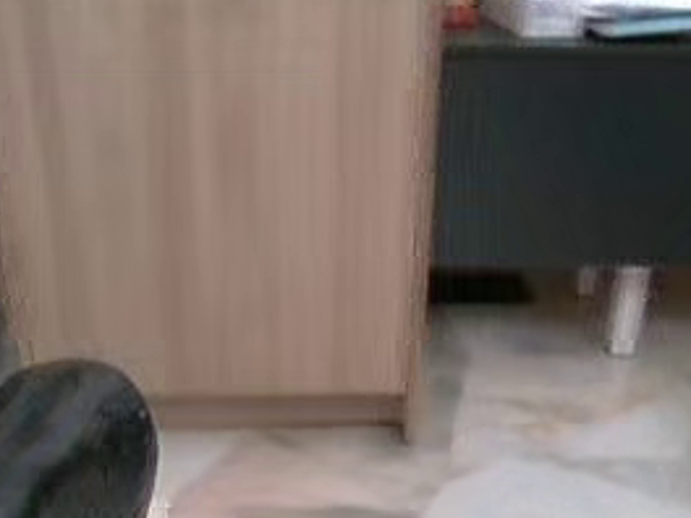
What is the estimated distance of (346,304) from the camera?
1.445m

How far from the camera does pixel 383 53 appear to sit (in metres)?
1.318

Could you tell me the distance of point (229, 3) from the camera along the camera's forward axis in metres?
1.289

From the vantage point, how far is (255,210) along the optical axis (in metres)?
1.388

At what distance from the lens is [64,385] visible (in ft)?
0.310

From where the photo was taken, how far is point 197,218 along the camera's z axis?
54.66 inches

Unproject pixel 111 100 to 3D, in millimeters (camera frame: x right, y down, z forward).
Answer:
(-290, -193, 1328)

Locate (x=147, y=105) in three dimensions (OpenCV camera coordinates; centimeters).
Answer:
(-24.5, -18.7, 133.0)

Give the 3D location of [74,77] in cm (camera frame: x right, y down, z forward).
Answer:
(-33.2, -22.0, 131.5)

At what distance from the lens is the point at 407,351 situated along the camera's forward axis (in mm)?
1478

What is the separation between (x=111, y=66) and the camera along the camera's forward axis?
1311mm

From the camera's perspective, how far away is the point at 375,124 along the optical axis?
4.432ft
